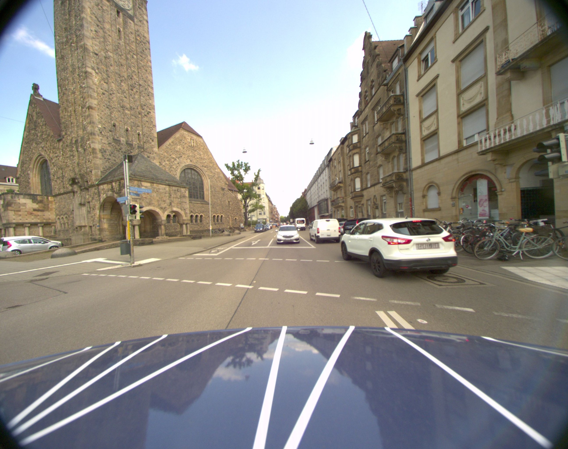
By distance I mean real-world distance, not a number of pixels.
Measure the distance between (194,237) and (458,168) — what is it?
993 inches

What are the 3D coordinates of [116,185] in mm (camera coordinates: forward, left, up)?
(19668, 16656, 4099)

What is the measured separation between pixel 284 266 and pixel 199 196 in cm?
3363

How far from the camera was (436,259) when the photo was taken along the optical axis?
12.6 feet

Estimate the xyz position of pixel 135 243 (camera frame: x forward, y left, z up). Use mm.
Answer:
(18597, 13945, -1591)

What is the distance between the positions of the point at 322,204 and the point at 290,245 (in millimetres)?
43926

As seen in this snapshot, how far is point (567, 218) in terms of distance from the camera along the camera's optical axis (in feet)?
27.1

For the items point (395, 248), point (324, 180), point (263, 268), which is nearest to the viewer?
point (395, 248)

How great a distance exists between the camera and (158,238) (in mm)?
22301

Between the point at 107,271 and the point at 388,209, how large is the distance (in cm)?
2431

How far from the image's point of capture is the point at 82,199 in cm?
2198

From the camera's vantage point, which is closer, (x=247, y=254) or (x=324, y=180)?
(x=247, y=254)

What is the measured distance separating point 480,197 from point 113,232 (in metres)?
33.0

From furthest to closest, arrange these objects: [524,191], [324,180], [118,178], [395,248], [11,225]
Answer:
[324,180]
[11,225]
[118,178]
[524,191]
[395,248]

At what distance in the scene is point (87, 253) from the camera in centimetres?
1587

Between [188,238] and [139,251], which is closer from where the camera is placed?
[139,251]

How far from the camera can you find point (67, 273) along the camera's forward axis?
9640 millimetres

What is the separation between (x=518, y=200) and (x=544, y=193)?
4.69ft

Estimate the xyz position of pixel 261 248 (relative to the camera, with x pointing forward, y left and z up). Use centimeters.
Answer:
(1427, 172, -157)

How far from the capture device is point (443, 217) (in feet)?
48.1

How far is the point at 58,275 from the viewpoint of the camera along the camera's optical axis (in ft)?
30.5

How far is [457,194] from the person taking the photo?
13.5 meters

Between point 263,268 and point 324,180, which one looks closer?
point 263,268
